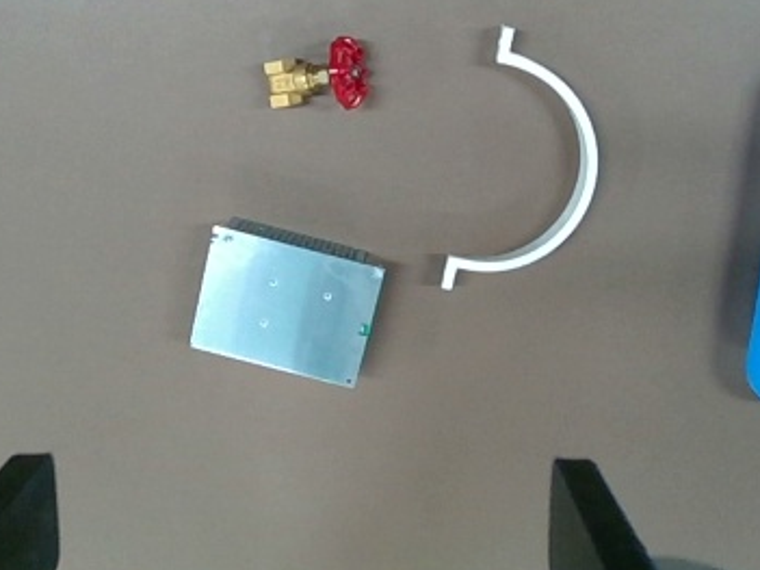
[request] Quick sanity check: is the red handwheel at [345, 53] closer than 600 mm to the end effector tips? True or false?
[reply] True
